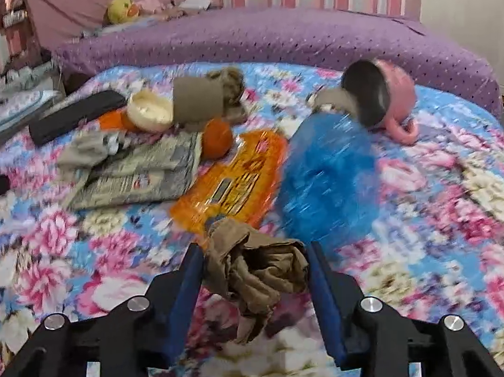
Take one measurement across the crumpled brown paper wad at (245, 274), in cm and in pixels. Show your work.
True size ≈ 4.3 cm
Opposite edges: (211, 293), (302, 243)
Size in the image = √((302 - 211)² + (293 - 243)²) = 104 px
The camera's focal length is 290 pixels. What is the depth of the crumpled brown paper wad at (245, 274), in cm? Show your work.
Distance = focal length · true size / size in the image = 290 · 4.3 / 104 = 12.0 cm
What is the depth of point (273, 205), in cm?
20.7
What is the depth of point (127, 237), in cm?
19.0
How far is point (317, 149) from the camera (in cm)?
17.1
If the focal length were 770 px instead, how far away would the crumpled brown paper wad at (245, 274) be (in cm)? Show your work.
Distance = focal length · true size / size in the image = 770 · 4.3 / 104 = 31.8 cm
